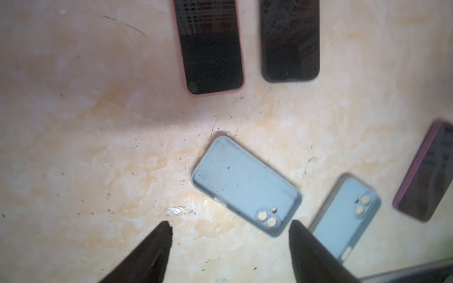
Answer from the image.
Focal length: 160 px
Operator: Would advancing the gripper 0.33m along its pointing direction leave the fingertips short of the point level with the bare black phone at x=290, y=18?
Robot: No
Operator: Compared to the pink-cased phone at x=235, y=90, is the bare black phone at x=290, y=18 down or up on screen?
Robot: up
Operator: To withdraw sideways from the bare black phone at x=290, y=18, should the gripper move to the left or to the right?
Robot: left
